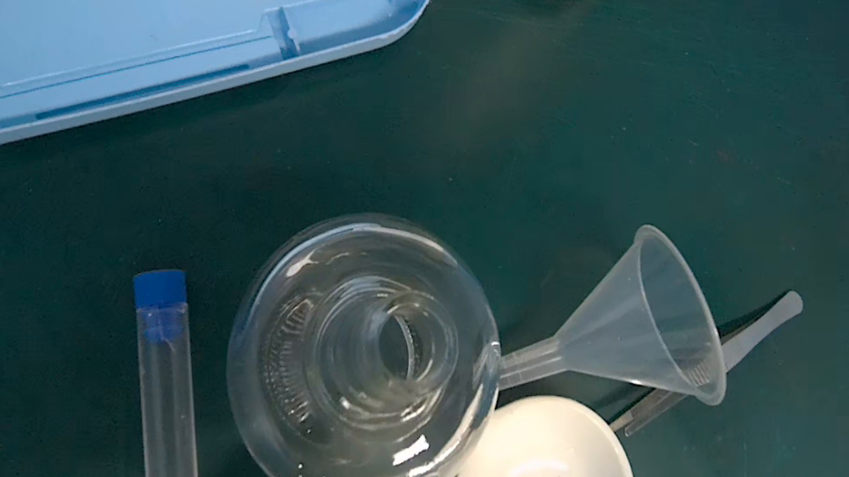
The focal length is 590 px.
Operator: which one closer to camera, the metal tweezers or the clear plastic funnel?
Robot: clear plastic funnel
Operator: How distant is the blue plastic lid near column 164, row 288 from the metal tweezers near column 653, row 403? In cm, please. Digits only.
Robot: 18.4
